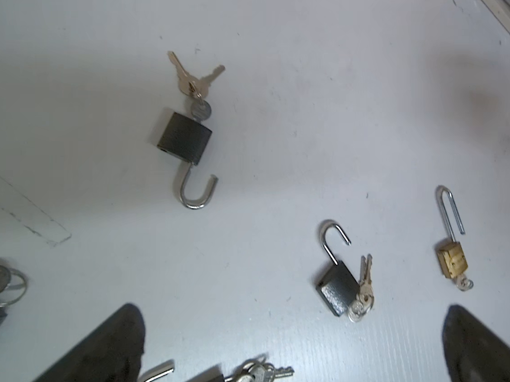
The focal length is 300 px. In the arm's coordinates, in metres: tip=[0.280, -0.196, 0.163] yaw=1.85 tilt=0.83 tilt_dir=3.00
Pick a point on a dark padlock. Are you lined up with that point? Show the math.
Dark padlock: at (185, 138)
Going straight down, the gripper lands at: (209, 278)
Error right in the picture ≈ -0.026 m
Error up in the picture ≈ 0.095 m
Picture right, in the arm's axes = (cos(yaw), sin(yaw)) = (cos(1.85), sin(1.85)) = (-0.276, 0.961)
Picture up, in the arm's axes = (-sin(yaw), cos(yaw)) = (-0.961, -0.276)
Move = error right × picture right + error up × picture up = -0.026 × (-0.276, 0.961) + 0.095 × (-0.961, -0.276) = (-0.084, -0.051) m
Target = tip + move = (0.280, -0.196) + (-0.084, -0.051) = (0.196, -0.247) m
Length of the move = √((-0.084)² + (-0.051)²) = 0.098 m
Lined up (within 0.02 m)? 0.098 ≥ 0.02, so no
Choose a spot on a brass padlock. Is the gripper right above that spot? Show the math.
Brass padlock: at (452, 260)
Going straight down, the gripper lands at: (209, 278)
Error right in the picture ≈ 0.239 m
Error up in the picture ≈ 0.005 m
Picture right, in the arm's axes = (cos(yaw), sin(yaw)) = (cos(1.85), sin(1.85)) = (-0.276, 0.961)
Picture up, in the arm's axes = (-sin(yaw), cos(yaw)) = (-0.961, -0.276)
Move = error right × picture right + error up × picture up = 0.239 × (-0.276, 0.961) + 0.005 × (-0.961, -0.276) = (-0.071, 0.228) m
Target = tip + move = (0.280, -0.196) + (-0.071, 0.228) = (0.209, 0.032) m
Length of the move = √((-0.071)² + 0.228²) = 0.239 m
Lined up (within 0.02 m)? 0.239 ≥ 0.02, so no
